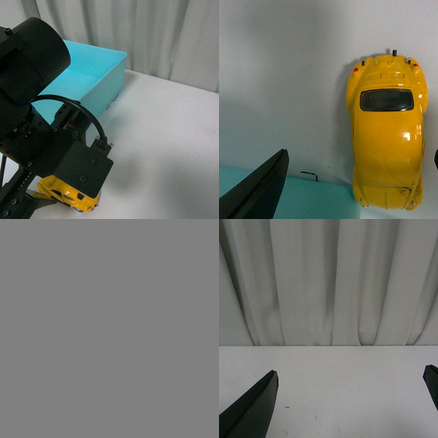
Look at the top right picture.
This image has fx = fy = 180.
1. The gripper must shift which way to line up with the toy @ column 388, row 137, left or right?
Right
